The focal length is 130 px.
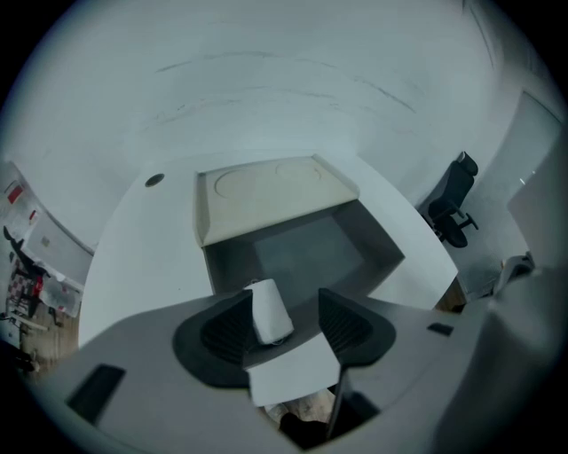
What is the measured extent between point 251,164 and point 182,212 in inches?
6.66

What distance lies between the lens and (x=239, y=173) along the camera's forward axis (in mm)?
203

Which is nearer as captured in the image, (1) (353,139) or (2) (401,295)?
(2) (401,295)

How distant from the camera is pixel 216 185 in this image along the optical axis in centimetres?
17.9

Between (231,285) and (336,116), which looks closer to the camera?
(231,285)

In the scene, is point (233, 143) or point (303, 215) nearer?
point (303, 215)

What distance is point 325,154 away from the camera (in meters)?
0.45

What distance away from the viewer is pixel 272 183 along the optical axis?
7.72 inches

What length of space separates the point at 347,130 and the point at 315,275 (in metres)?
0.55

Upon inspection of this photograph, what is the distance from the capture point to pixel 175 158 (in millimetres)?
342

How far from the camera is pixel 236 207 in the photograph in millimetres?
158

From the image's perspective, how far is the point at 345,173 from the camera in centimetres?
38.7

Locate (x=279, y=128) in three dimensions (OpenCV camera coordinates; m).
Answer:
(-0.023, -0.321, 0.376)

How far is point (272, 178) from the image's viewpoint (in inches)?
7.97

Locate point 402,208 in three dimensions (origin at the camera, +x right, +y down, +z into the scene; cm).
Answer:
(34.7, -5.3, 32.2)

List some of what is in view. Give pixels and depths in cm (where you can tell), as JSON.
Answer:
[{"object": "dark office chair", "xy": [453, 199]}, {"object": "box", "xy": [301, 253], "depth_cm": 19.8}, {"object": "small white spool", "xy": [269, 310], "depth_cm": 11.4}]

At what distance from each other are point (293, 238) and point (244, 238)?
7.5 cm

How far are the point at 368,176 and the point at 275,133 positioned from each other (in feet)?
1.15
